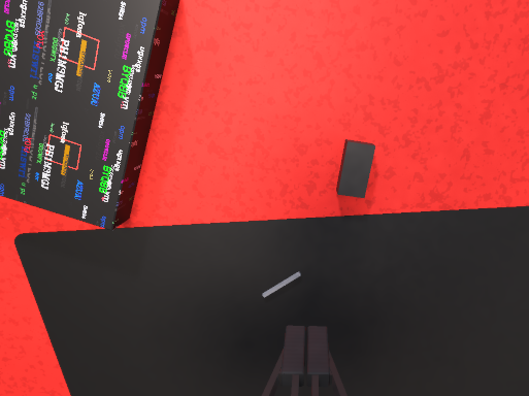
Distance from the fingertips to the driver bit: eleven centimetres.
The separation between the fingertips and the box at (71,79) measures nineteen centimetres.
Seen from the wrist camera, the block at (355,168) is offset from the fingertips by three centimetres to the right.
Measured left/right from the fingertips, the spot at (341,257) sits three centimetres to the right.
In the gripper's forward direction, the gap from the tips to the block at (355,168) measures nine centimetres.
